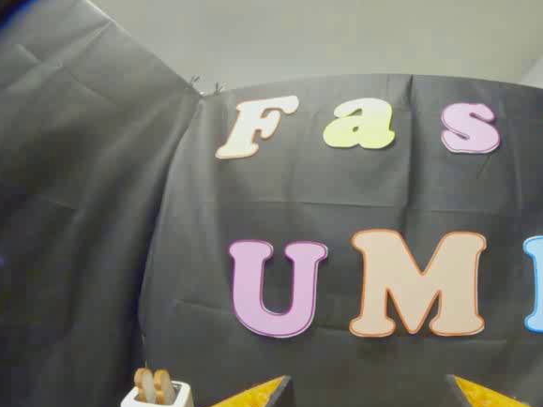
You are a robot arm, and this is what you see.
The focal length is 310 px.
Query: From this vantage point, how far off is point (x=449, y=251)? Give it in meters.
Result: 0.711 meters
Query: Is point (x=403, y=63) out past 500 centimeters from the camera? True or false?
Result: False
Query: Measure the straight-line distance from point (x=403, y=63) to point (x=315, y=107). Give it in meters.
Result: 1.756 meters
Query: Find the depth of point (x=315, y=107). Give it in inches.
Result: 46.9 inches
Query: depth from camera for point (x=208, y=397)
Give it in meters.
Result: 0.823 meters
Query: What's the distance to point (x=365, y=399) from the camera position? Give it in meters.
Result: 0.634 meters
